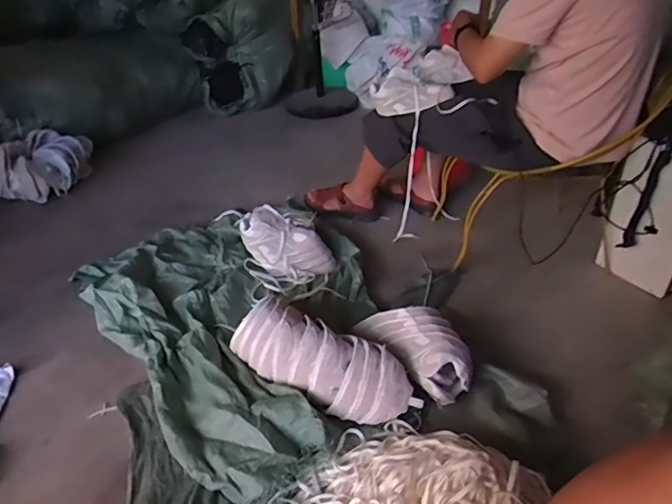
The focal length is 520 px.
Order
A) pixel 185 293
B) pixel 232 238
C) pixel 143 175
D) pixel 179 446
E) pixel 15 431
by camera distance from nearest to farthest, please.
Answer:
pixel 179 446
pixel 15 431
pixel 185 293
pixel 232 238
pixel 143 175

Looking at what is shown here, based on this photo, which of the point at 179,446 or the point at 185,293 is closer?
the point at 179,446

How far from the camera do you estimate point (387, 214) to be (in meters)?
2.001

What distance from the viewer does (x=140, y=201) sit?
2105 millimetres

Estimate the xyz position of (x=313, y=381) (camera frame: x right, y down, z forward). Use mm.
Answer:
(-47, 269, 1078)

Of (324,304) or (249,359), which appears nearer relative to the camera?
(249,359)

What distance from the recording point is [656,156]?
145.9cm

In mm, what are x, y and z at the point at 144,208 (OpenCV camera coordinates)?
(-768, -175, 2076)

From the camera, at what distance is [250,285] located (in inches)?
59.70

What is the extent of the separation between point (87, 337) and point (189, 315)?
267 mm

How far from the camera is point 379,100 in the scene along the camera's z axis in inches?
61.74

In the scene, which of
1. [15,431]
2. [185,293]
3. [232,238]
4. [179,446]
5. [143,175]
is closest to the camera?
[179,446]

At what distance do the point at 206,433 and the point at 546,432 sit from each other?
0.710 meters

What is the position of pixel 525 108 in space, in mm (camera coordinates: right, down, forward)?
(557, -422, 1527)

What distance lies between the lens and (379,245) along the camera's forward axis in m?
2.084

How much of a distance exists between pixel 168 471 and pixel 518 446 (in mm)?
715

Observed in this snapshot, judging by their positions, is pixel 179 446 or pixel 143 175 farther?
pixel 143 175

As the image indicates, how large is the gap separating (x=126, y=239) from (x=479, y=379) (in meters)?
1.388

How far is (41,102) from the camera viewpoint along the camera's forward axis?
7.052ft

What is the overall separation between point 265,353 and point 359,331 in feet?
0.824

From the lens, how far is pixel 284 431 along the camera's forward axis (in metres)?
1.031

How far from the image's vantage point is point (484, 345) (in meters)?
1.845

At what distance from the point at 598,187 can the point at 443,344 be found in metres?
0.825
